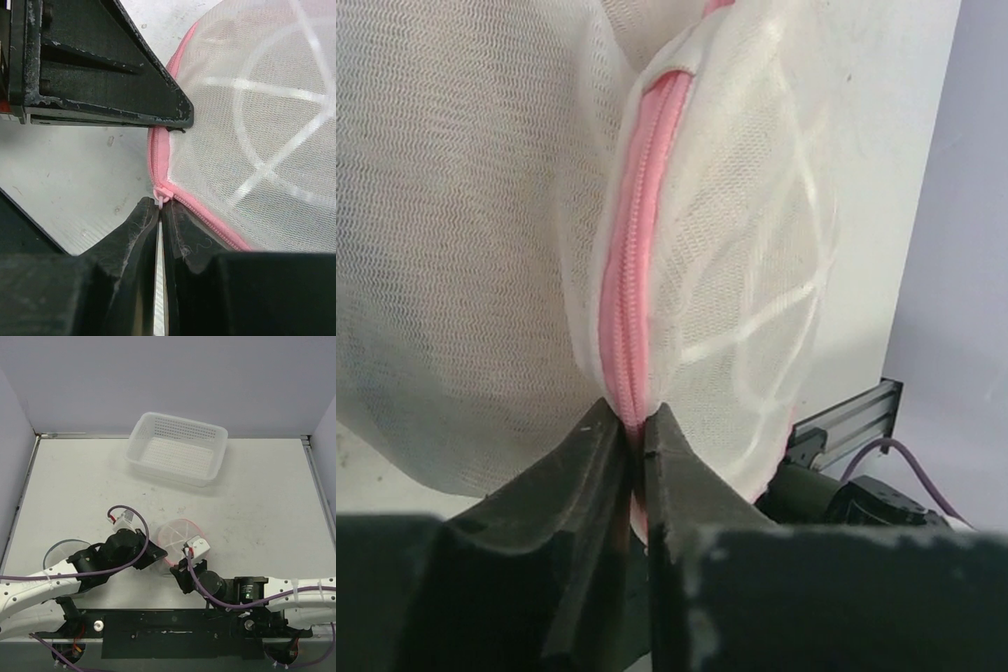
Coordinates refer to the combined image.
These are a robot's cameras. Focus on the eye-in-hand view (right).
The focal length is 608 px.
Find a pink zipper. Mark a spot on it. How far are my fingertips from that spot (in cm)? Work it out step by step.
Where the fingertips would meet: pixel (634, 412), depth ≈ 14.9 cm
Pink zipper: pixel (634, 278), depth ≈ 12.0 cm
Forward = object depth - fingertip depth = 12.0 - 14.9 = -2.9 cm
Right of the fingertips ≈ 0.1 cm
Down from the fingertips ≈ -3.0 cm
Total distance = √(forward² + right² + down²) = √((-2.9)² + 0.1² + (-3.0)²) = 4.2 cm
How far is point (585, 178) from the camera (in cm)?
13.3
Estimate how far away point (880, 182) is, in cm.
54.3
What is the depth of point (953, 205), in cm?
65.9
